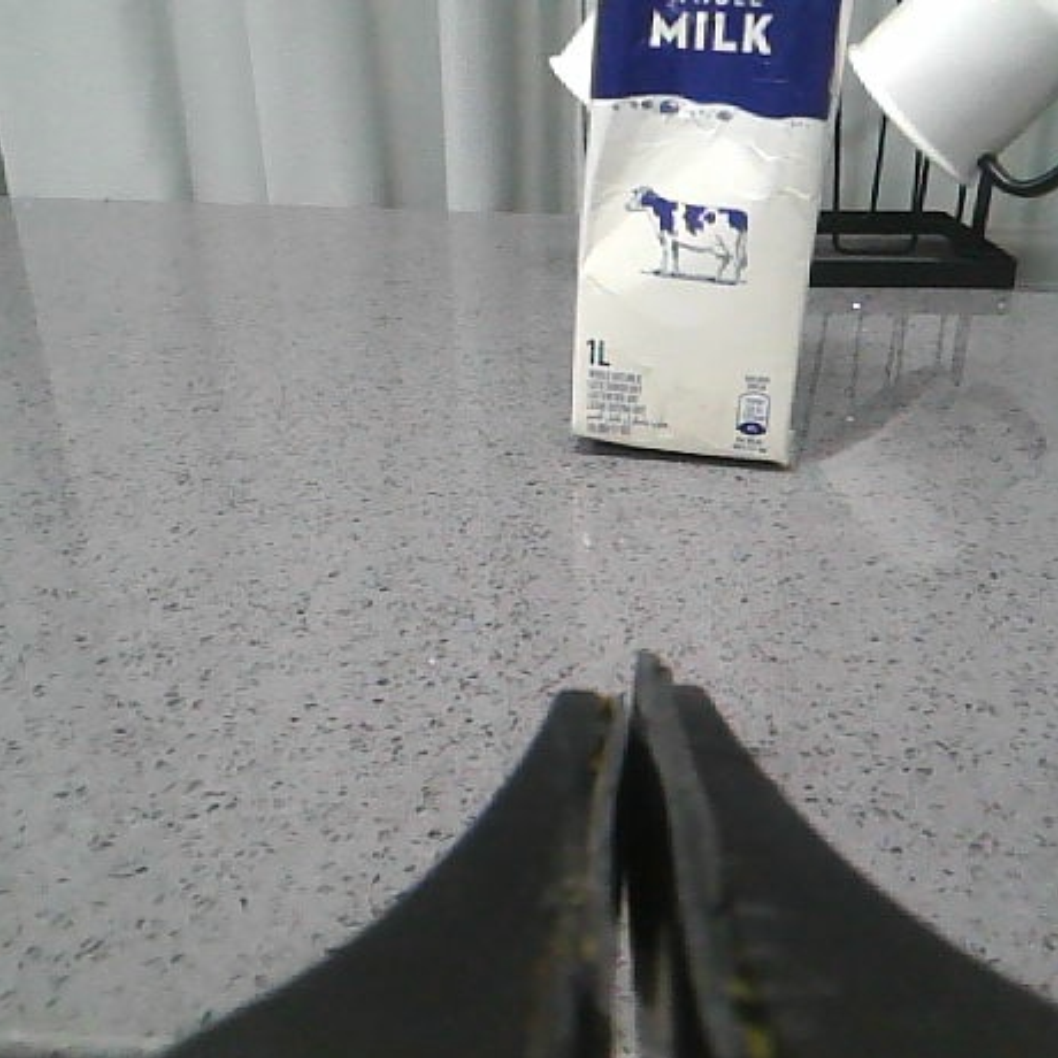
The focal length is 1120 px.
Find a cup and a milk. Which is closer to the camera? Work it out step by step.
Cup: at (962, 74), depth: about 52.1 cm
Milk: at (711, 90), depth: about 32.8 cm
Compare the depths: 32.8 < 52.1
Answer: milk
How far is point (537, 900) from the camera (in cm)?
7.4
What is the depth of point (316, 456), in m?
0.379
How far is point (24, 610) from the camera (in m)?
0.287
